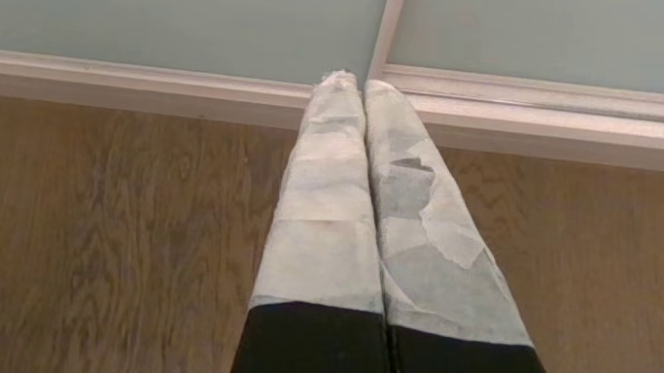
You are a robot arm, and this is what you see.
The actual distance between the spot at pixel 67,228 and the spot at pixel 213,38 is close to 10.7 inches.
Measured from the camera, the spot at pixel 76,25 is 25.1 inches away.
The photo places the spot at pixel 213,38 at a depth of 25.8 inches.
